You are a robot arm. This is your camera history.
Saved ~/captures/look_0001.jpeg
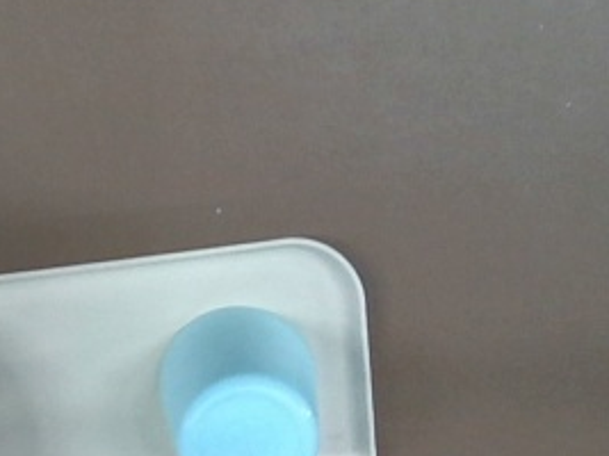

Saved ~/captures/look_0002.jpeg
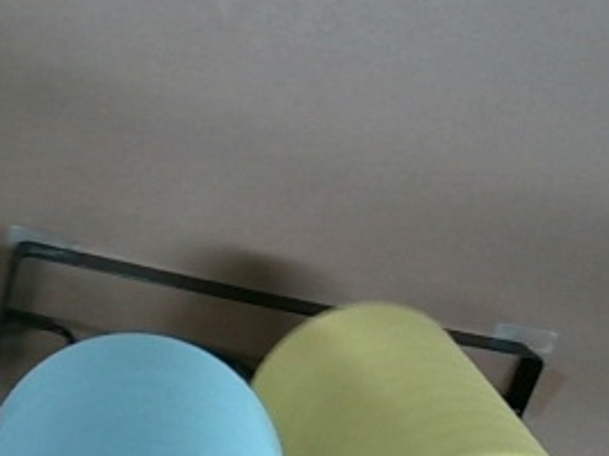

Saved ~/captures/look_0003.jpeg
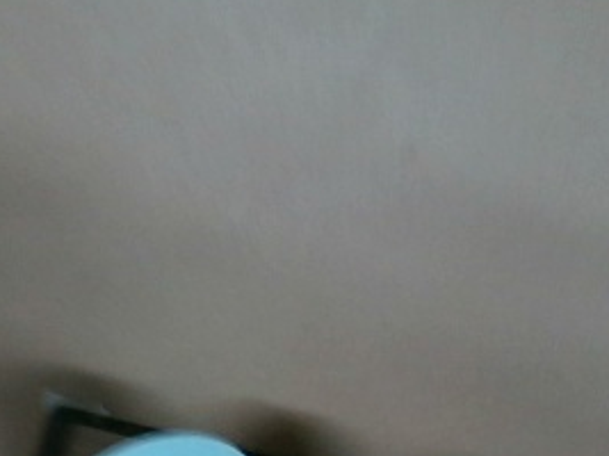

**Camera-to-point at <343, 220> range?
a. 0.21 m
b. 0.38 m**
b.

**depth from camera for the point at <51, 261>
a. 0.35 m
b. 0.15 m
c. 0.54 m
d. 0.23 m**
a.

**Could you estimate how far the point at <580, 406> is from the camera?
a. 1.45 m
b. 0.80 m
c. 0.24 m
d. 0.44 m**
d.

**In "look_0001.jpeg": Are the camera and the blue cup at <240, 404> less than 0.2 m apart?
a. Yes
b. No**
b.

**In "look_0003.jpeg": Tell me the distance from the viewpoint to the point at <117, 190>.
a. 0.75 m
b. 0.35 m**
b.

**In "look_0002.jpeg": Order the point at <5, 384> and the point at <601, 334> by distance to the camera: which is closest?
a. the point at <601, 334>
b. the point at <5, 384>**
b.

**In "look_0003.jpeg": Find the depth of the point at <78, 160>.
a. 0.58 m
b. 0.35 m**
b.

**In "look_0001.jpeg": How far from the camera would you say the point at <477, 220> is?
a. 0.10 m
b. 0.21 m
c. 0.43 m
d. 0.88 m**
c.

